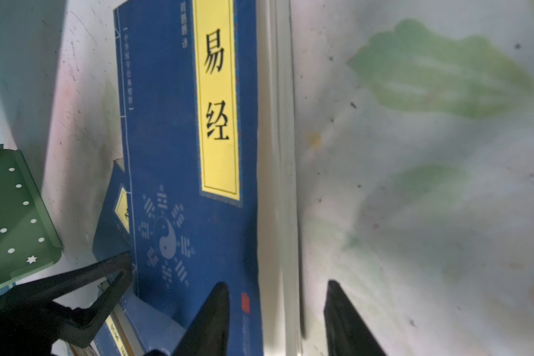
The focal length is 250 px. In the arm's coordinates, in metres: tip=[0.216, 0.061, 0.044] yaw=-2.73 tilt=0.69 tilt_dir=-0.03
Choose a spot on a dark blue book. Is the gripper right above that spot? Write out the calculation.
Dark blue book: at (203, 39)
Spot straight below the gripper: (275, 289)
Offset right in the picture ≈ -0.046 m
Offset up in the picture ≈ 0.092 m
Picture right, in the arm's axes = (cos(yaw), sin(yaw)) = (cos(-2.73), sin(-2.73)) = (-0.916, -0.400)
Picture up, in the arm's axes = (-sin(yaw), cos(yaw)) = (0.400, -0.916)
Move = offset right × picture right + offset up × picture up = -0.046 × (-0.916, -0.400) + 0.092 × (0.400, -0.916) = (0.079, -0.066) m
Goal = tip + move = (0.216, 0.061) + (0.079, -0.066) = (0.295, -0.005) m
Distance to move = √(0.079² + (-0.066)²) = 0.103 m
Lined up (within 0.02 m)? 0.103 ≥ 0.02, so no
